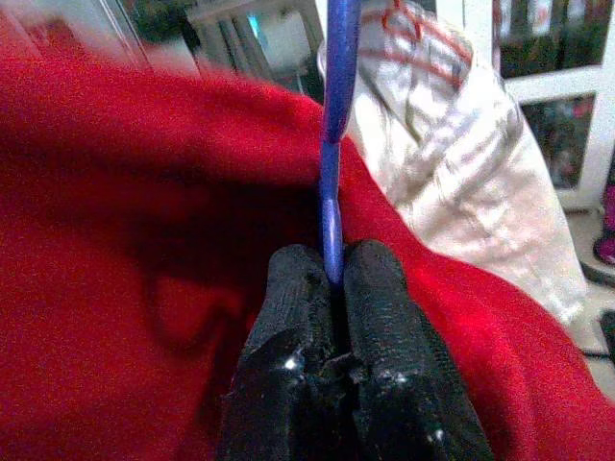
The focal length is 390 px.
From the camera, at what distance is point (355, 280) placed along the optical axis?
0.079 metres

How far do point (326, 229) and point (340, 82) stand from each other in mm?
33

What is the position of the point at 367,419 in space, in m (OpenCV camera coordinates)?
(0.009, 0.029, 0.056)

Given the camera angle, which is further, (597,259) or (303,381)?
(597,259)

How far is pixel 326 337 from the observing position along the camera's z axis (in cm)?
6.6

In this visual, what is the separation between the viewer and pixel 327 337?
66mm

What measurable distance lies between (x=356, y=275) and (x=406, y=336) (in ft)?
0.067

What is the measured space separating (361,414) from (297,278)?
0.028 meters

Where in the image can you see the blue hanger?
[336, 115]

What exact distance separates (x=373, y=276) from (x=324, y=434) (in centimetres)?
3.1

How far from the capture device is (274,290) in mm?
76

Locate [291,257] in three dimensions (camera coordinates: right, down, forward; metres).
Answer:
(-0.003, 0.008, 0.085)

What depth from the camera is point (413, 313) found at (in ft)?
0.224

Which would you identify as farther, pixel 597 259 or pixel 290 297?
pixel 597 259

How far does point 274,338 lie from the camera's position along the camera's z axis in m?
0.064

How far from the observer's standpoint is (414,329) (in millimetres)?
64

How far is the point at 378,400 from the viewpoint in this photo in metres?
0.056
